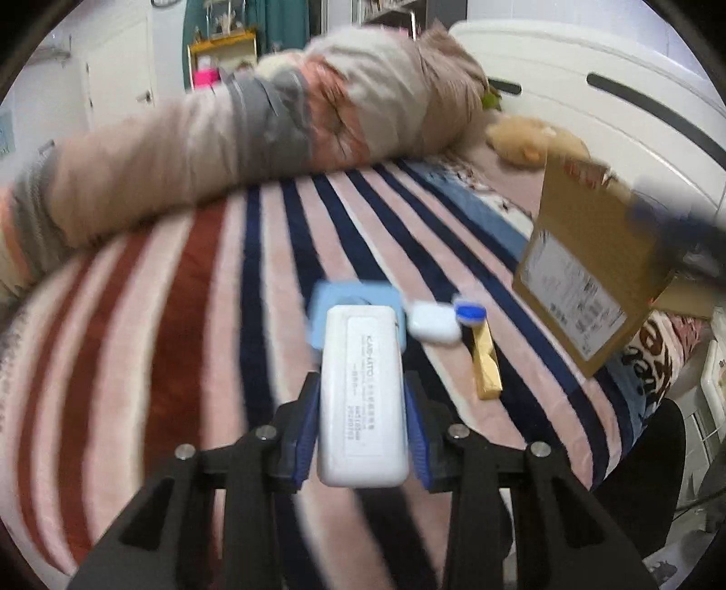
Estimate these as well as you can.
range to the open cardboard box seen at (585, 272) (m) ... 0.198
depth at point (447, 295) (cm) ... 30.1
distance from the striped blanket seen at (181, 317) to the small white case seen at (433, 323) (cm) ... 27.2
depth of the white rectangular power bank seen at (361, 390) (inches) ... 4.4
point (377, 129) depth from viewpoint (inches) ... 19.2
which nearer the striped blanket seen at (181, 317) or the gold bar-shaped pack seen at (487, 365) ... gold bar-shaped pack
